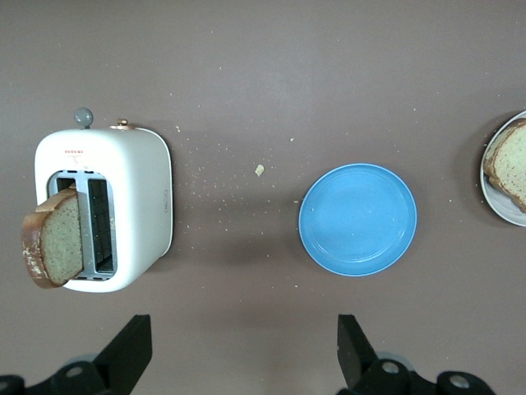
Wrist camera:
The plate located at 357,228 and the bread slice located at 52,242, which one is more close to the robot fingers? Tell me briefly.
It would be the bread slice.

Would the jaws have to travel up or down in the wrist-cam image to be aimed directly at the toaster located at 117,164? Tell me briefly.
Nudge it up.

teleop check: sideways distance from claw to the toaster (inches)? Tell me briefly.
About 6.9 inches to the left.

Looking down the gripper's axis, how far ahead of the tips is the toaster (inches)? Tell me briefly.
Something like 9.6 inches.

